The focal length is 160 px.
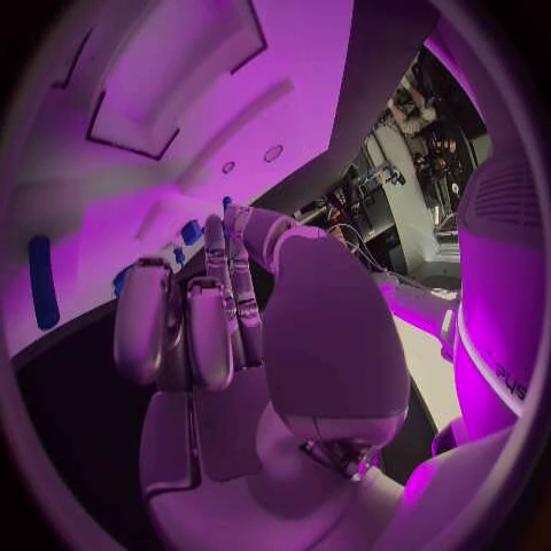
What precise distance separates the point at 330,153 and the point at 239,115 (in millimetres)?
221

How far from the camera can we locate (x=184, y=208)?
138mm

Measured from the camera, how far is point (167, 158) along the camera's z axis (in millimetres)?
78

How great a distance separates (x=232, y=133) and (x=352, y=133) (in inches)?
8.93

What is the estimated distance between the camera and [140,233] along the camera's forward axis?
0.395 ft

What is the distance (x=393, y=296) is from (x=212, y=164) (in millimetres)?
521

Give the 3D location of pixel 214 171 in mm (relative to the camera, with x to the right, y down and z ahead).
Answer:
(-51, -72, 118)

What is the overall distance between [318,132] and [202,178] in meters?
0.143

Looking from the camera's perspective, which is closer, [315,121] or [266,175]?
[315,121]

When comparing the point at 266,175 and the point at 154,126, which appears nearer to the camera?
the point at 154,126

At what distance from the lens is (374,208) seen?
118.6 cm

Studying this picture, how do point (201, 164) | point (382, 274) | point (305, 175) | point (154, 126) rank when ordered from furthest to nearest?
point (382, 274) → point (305, 175) → point (201, 164) → point (154, 126)

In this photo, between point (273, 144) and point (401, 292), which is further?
point (401, 292)

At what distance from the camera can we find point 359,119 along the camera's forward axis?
6.50 inches

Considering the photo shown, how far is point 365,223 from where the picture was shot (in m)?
1.211

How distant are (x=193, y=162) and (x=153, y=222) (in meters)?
0.065

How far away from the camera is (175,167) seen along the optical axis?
0.089 metres

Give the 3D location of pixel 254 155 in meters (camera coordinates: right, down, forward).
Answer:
(-0.017, -0.091, 0.131)

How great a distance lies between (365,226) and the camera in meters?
1.217

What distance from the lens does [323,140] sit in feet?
0.589

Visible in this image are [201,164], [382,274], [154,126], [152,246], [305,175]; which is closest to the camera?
[154,126]

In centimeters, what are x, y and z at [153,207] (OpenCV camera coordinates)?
(-10.3, -4.7, 10.6)

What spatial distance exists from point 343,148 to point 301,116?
19.5cm
